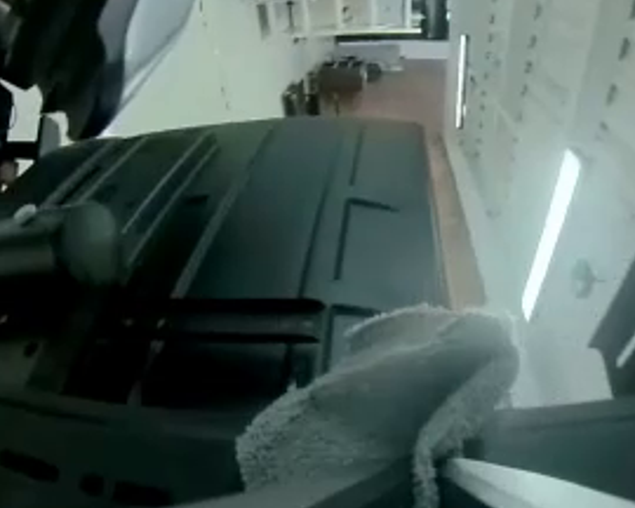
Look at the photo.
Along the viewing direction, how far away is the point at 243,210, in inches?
Looks like 16.0 inches.

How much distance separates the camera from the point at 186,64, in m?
Somewhere near 2.789 metres.

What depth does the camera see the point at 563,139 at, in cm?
Approximately 181.8 centimetres.

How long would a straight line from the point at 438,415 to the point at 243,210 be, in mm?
Close to 345 millimetres.

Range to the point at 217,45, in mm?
Estimated at 3171 millimetres.

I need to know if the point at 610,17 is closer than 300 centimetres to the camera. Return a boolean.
True

